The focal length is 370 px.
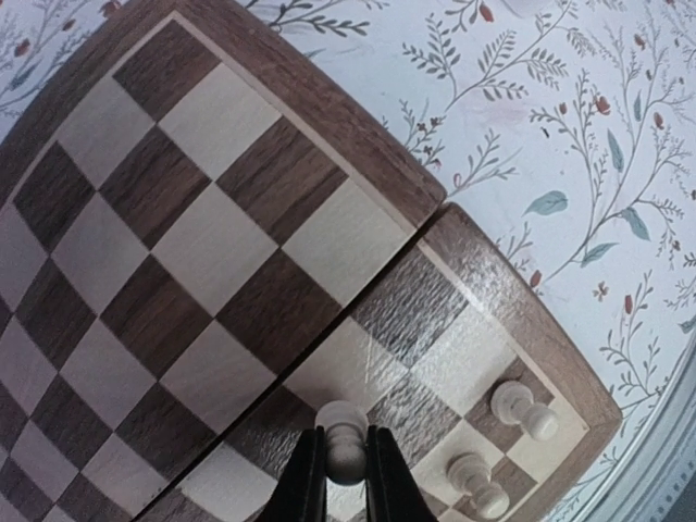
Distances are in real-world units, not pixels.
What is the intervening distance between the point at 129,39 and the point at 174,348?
0.368 ft

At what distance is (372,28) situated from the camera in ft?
0.461

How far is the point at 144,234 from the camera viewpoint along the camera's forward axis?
107 mm

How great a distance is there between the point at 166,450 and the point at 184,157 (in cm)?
10.1

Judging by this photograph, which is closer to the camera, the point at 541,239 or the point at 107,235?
the point at 107,235

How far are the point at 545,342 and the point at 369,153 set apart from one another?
3.74 inches

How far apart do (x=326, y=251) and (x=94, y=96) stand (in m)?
0.102

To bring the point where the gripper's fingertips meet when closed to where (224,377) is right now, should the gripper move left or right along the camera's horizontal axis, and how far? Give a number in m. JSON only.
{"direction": "left", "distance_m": 0.039}

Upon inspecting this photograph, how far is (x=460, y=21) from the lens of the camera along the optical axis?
5.73 inches

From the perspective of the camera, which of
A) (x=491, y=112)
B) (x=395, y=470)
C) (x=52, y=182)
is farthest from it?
(x=491, y=112)

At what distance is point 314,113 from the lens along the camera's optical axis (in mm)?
113

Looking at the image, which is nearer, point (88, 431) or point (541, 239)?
point (88, 431)

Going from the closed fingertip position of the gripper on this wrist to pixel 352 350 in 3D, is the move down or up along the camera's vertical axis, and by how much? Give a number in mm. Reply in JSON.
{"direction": "up", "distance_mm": 22}

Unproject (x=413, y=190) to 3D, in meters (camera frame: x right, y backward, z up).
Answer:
(0.022, -0.116, 0.021)

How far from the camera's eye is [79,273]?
0.342ft

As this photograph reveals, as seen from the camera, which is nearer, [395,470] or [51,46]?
[395,470]

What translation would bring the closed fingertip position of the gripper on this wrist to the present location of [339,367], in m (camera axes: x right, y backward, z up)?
(-0.002, -0.021, 0.016)

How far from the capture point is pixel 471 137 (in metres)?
0.146

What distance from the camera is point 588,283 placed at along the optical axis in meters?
0.155

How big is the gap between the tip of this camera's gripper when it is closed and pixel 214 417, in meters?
0.046

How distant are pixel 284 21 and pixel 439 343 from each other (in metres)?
0.143

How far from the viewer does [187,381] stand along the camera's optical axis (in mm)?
109

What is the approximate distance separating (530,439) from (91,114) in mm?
209

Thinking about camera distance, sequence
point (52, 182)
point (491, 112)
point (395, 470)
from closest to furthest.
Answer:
point (395, 470), point (52, 182), point (491, 112)

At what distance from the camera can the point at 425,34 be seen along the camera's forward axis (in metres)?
0.143

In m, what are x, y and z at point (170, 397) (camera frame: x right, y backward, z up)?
(-0.058, -0.108, -0.047)

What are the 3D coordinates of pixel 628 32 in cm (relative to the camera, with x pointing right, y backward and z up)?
(18.3, -16.0, 14.4)
